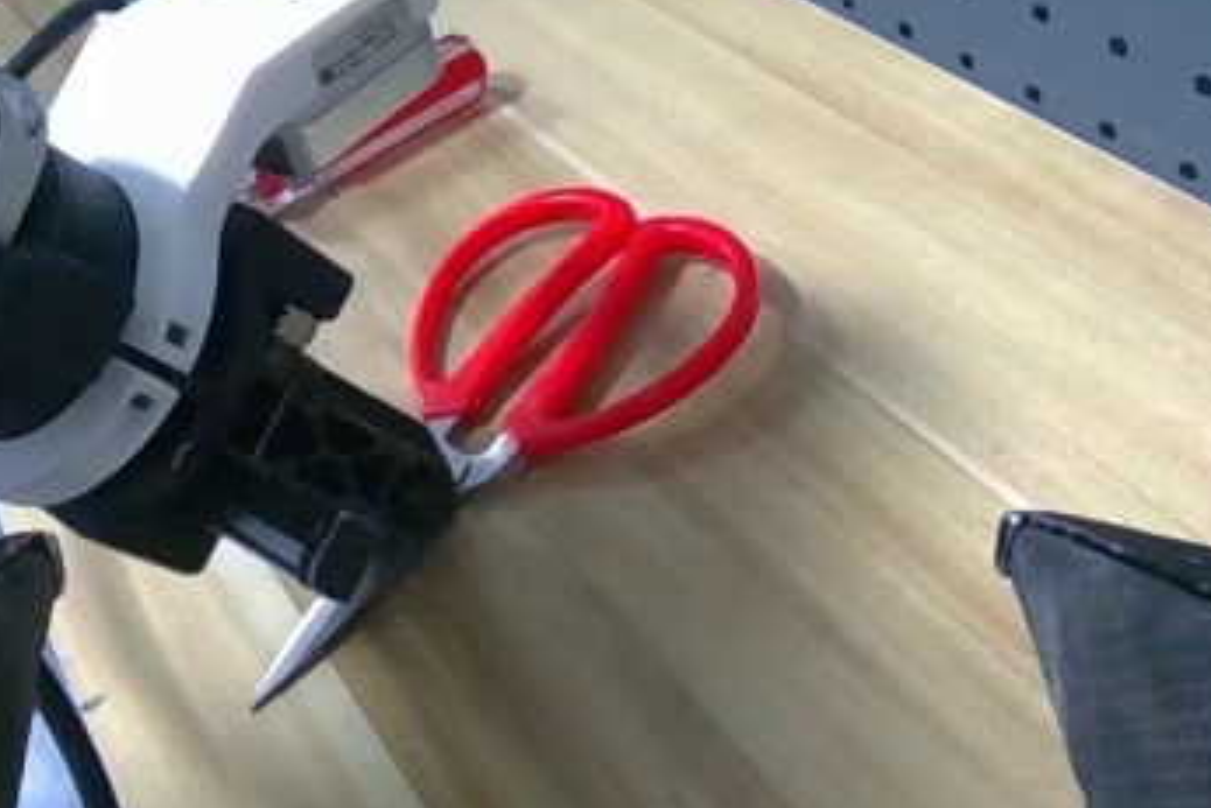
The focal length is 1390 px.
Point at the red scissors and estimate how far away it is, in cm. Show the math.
Location: (621, 243)
Opposite edges: (414, 390), (733, 238)
Apparent span = sqrt((733 - 414)**2 + (390 - 238)**2) = 353 px
True span ~ 9.3 cm
Depth = focal length * true span / apparent span = 1390 * 9.3 / 353 = 36.6 cm
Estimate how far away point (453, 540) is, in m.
0.330
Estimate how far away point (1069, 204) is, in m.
0.353
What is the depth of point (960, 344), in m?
0.332
